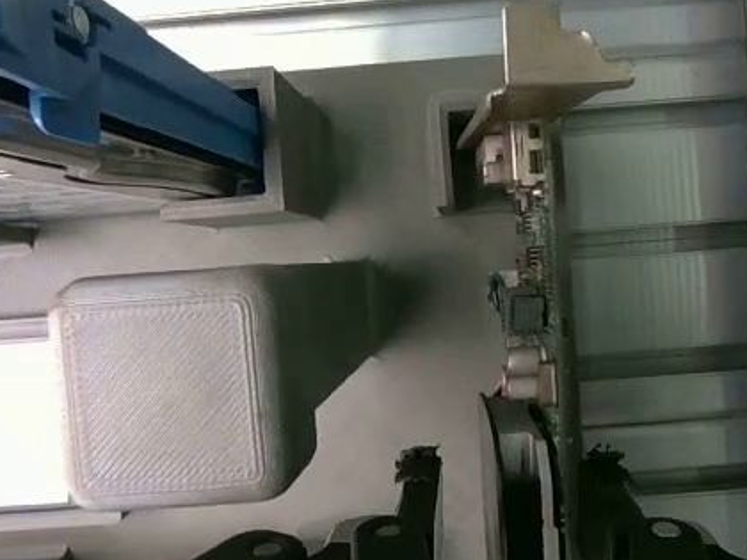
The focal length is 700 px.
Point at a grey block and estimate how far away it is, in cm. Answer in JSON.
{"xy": [198, 374], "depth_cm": 8.2}
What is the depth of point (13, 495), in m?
0.211
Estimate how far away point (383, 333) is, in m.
0.223
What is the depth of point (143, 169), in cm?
14.1
